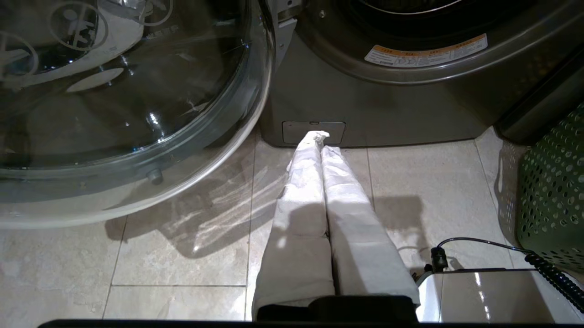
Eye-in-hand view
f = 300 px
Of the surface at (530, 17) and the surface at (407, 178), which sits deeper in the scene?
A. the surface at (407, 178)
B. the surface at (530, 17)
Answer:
A
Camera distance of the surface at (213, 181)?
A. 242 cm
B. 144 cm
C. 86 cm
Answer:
C
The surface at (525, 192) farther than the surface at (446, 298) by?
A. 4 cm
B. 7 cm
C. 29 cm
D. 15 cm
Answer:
C
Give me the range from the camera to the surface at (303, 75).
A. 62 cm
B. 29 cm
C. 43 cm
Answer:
A
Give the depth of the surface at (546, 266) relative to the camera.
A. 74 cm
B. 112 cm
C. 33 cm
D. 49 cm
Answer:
D
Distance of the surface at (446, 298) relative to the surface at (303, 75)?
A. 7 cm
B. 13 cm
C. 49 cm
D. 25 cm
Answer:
C
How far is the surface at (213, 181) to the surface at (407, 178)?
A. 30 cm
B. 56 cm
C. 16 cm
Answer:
B
